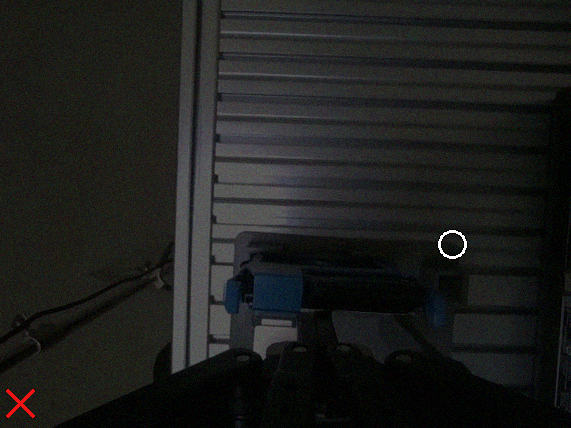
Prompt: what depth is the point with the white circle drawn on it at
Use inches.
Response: 13.5

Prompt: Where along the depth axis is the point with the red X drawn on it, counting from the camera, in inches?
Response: 45.0

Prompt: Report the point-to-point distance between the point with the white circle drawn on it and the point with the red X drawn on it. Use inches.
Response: 56.2

